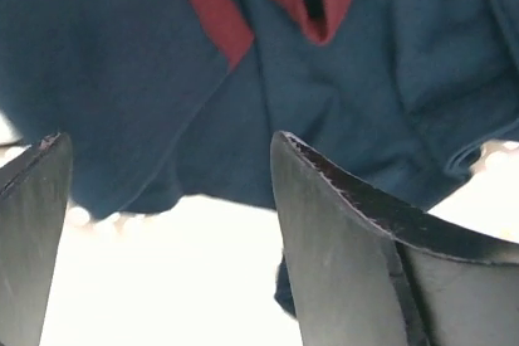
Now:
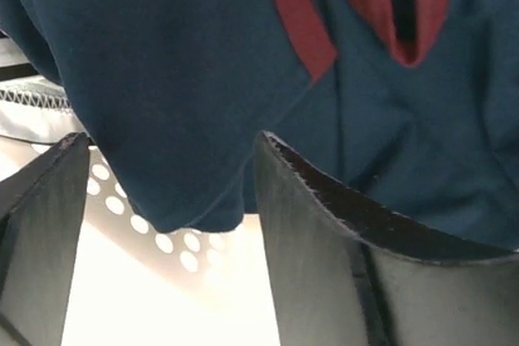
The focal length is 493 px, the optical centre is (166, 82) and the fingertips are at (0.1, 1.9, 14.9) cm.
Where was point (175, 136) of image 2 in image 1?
[100, 128]
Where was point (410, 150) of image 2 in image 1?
[334, 122]
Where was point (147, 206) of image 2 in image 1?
[81, 195]
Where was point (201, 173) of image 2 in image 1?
[128, 159]
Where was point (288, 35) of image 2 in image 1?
[202, 25]
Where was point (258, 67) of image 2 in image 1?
[176, 57]
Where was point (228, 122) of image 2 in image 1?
[151, 111]
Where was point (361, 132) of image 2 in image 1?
[287, 110]
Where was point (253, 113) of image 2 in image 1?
[175, 101]
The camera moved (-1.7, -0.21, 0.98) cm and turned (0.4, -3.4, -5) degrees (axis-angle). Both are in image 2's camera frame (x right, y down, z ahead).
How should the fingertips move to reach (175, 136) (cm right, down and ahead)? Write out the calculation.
In image 1: (100, 128)
Lens distortion: small
Without the rotation = (100, 128) rotated by (-0.4, 3.4, 5) degrees = (126, 127)
Parallax in x = 126 − 175 = -49 px
Pixels from centre = 126 − 166 = -40 px
Depth = (focal length × move right − pixels from centre × move ahead) ÷ parallax = (493 × (-1.7) − (-40) × 0.98) ÷ (-49) = (-838.1 − (-39.2)) ÷ (-49) = -798.9 ÷ (-49) = 16.3 cm
Right of the camera = (x − centre x) × depth ÷ focal length = (175 − 166) × 16.3 ÷ 493 = 0.3 cm
Down from the camera = (y − centre y) × depth ÷ focal length = (136 − 82) × 16.3 ÷ 493 = 1.8 cm
From the fingertips = (right, down, depth) − fingertips = (0.3, 1.8, 16.3) − (0.1, 1.9, 14.9) = (0.2, -0.1, 1.4) cm
If I closed now, would that point be between the fingertips? maybe
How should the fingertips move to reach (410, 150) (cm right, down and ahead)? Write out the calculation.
In image 1: (334, 122)
Lens distortion: small
Without the rotation = (334, 122) rotated by (-0.4, 3.4, 5) degrees = (363, 143)
Parallax in x = 363 − 410 = -47 px
Pixels from centre = 363 − 166 = 197 px
Depth = (focal length × move right − pixels from centre × move ahead) ÷ parallax = (493 × (-1.7) − 197 × 0.98) ÷ (-47) = (-838.1 − 193.06) ÷ (-47) = -1031.16 ÷ (-47) = 21.9 cm
Right of the camera ≈ 11.0 cm
Down from the camera ≈ 3.0 cm
From the fingertips = (right, down, depth) − fingertips = (11.0, 3.0, 21.9) − (0.1, 1.9, 14.9) = (10.9, 1.1, 7.0) cm
If I closed now, would that point be between the fingertips? no
